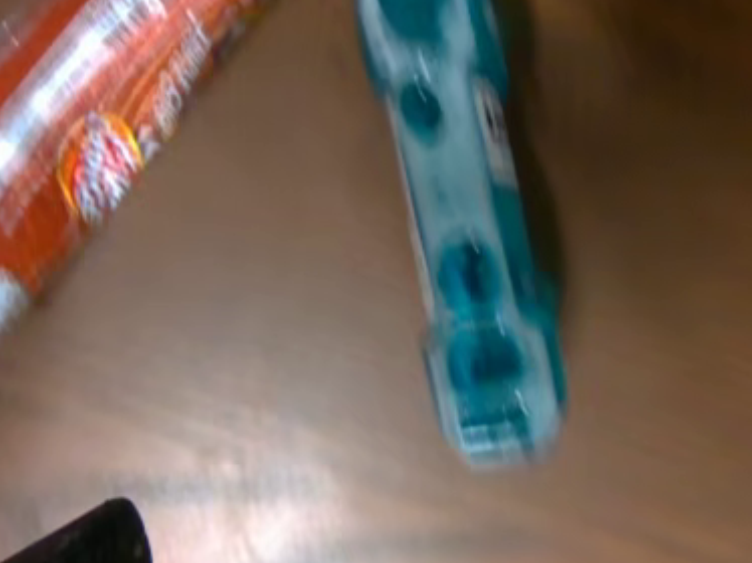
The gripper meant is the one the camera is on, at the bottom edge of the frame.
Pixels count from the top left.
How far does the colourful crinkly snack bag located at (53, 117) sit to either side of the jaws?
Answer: Left 12.6 cm.
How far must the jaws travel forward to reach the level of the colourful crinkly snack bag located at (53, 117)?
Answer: 13.0 cm.
